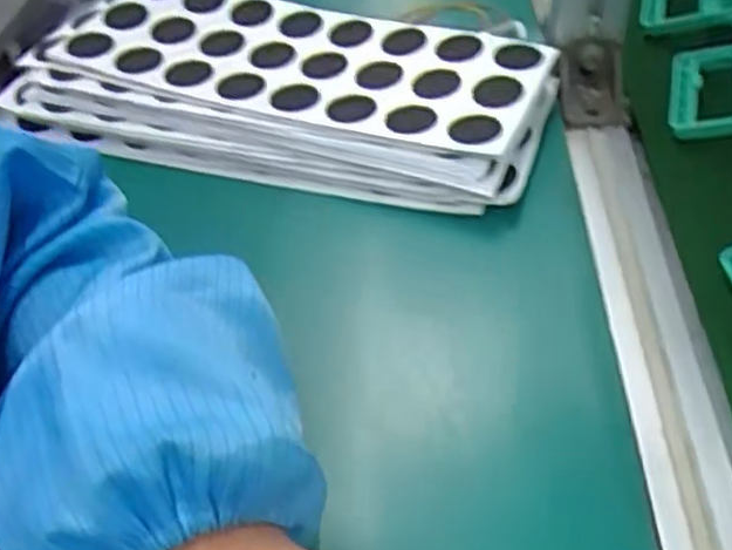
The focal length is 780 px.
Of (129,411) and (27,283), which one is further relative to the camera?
(27,283)

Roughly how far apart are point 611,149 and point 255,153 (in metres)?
0.206

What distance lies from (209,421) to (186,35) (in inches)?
13.07

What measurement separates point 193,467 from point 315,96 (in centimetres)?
26.4

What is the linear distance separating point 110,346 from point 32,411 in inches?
1.25

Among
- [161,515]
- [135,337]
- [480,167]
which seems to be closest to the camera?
[161,515]

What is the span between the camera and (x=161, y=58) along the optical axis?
49.3 cm

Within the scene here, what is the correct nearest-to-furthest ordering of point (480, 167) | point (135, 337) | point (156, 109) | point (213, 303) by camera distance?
point (135, 337)
point (213, 303)
point (480, 167)
point (156, 109)

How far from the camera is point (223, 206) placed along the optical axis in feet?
1.529

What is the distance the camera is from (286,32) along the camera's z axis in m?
0.505

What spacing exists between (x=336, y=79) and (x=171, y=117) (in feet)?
0.331

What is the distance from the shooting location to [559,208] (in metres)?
0.398

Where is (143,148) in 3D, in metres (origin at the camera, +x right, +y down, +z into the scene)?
(-0.133, -0.076, 0.470)

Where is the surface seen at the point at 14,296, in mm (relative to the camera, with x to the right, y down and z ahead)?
(-138, 8, 312)

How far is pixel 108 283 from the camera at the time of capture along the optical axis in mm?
288

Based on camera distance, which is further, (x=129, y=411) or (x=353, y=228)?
(x=353, y=228)

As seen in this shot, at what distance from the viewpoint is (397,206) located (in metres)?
0.426

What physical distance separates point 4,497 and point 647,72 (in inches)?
17.07

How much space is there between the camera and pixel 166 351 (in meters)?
0.267

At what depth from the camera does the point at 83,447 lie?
24.0cm

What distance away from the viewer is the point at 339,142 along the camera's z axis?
16.84 inches

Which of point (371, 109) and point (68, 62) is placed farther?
point (68, 62)

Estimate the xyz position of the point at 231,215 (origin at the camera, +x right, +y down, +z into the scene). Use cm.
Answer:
(-8.0, -3.6, 46.7)
